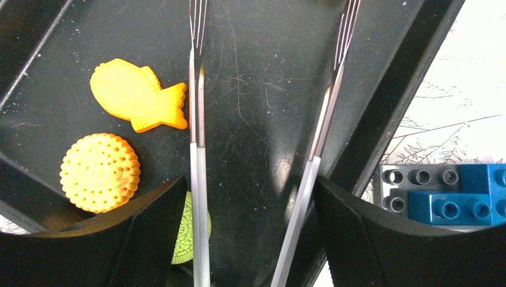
- If the gripper moves right in the camera's view, relative to the round orange cookie is it heading away from it or toward it?
= away from it
- Imagine arms parked at each side of the frame. Which arm, left or right, would need to stretch more to reach the round orange cookie?
= right
